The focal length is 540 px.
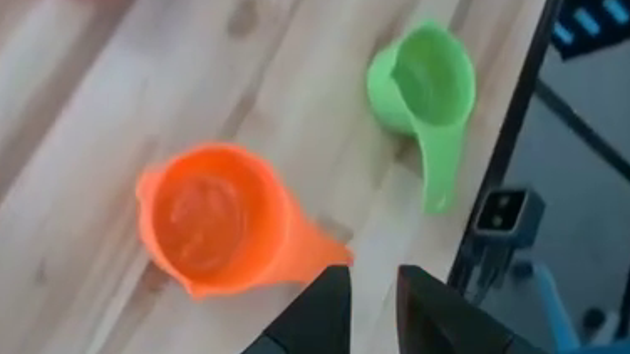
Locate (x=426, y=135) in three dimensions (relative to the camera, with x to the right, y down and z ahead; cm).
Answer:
(8.3, -3.1, 40.3)

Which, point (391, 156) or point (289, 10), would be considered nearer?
point (289, 10)

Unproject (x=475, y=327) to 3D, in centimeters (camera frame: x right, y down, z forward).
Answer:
(2.3, 2.2, 7.6)

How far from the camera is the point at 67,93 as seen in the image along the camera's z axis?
1.088ft

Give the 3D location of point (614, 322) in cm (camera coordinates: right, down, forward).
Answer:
(105.8, 51.5, 186.0)

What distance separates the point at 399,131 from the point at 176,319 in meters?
0.222

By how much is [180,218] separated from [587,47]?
28.11 inches

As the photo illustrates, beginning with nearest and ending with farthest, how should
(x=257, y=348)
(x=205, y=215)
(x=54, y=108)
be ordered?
(x=257, y=348) < (x=54, y=108) < (x=205, y=215)

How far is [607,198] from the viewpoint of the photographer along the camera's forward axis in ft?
6.258

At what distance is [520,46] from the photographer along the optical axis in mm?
535

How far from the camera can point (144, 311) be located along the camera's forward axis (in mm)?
338

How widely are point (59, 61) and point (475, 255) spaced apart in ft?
1.147

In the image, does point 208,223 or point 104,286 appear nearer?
point 104,286

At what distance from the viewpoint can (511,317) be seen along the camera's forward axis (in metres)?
1.555

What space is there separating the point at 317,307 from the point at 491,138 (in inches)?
17.80

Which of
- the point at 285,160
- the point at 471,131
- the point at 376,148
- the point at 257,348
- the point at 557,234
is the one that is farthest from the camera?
the point at 557,234

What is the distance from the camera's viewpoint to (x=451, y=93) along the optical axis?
1.437ft

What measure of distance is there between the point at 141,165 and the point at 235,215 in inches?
2.67

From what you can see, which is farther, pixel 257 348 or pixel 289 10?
pixel 289 10

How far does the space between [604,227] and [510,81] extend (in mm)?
1622

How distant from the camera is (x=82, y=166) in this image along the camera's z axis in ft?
1.085

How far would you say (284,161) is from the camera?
39.6 cm

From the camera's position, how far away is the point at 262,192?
13.30 inches
